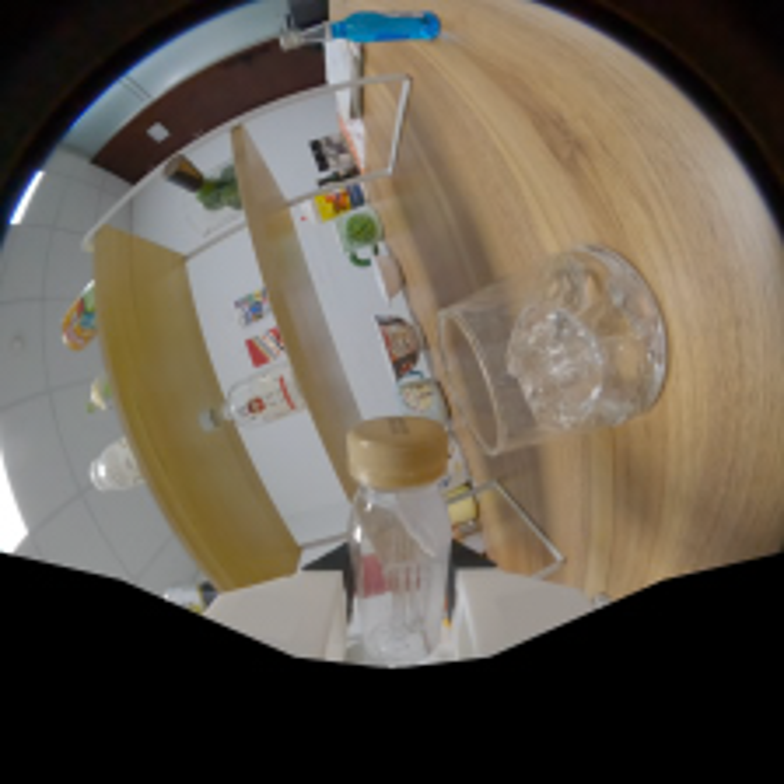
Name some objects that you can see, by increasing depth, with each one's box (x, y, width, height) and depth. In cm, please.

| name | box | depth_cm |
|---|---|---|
| clear drinking glass | [438, 245, 227, 210] | 8.4 |
| green plant | [196, 168, 46, 42] | 16.9 |
| green mug | [336, 206, 46, 60] | 56.3 |

